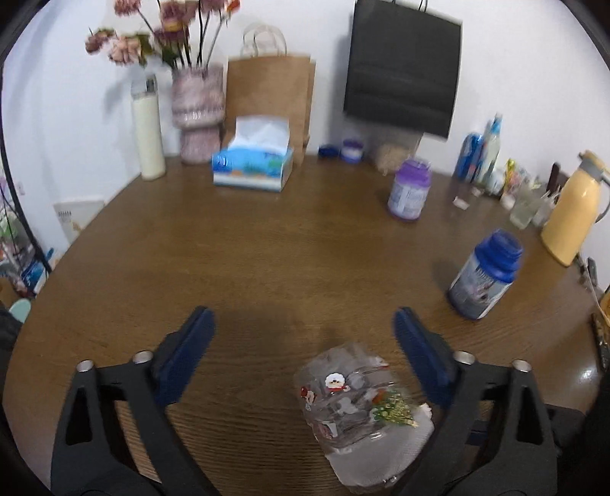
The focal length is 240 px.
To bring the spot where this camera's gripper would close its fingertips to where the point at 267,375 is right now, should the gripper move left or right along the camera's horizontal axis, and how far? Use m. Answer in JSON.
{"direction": "left", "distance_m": 0.029}

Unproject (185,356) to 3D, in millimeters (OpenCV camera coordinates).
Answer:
(-47, 45, 77)

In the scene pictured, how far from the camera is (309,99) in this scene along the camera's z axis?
467 mm

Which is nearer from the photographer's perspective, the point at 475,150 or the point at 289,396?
the point at 289,396

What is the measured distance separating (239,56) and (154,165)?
33.6 cm

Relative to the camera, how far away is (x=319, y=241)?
30.8cm

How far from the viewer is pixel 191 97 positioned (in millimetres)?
391

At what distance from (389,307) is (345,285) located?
0.053 meters

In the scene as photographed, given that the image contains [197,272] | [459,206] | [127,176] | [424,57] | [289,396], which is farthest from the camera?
[127,176]

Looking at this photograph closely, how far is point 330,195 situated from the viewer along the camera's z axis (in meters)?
0.412

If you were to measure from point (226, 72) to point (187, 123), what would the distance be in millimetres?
173

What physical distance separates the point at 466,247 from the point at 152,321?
45.5 cm

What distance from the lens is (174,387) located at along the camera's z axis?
0.063 metres

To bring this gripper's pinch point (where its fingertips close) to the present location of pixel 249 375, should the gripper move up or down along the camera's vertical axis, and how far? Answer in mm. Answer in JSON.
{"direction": "down", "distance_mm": 72}

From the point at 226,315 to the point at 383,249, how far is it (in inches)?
8.46

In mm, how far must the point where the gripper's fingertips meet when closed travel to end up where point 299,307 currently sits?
97

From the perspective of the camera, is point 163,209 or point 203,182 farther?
point 203,182

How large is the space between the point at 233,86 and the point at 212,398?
586 mm

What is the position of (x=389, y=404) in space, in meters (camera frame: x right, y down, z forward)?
(0.045, 0.085, 0.095)

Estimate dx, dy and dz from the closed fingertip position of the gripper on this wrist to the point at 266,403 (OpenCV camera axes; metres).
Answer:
(-0.028, 0.087, 0.016)

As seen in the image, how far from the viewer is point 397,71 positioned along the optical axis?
0.369 metres

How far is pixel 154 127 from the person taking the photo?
1.246 ft

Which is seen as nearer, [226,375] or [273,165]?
[226,375]

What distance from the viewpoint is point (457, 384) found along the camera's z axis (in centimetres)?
5.4

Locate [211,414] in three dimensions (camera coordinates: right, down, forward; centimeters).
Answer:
(-7.0, 12.9, 13.1)

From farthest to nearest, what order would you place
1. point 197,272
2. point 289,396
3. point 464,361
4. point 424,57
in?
point 424,57 → point 197,272 → point 289,396 → point 464,361

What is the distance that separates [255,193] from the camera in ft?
1.296
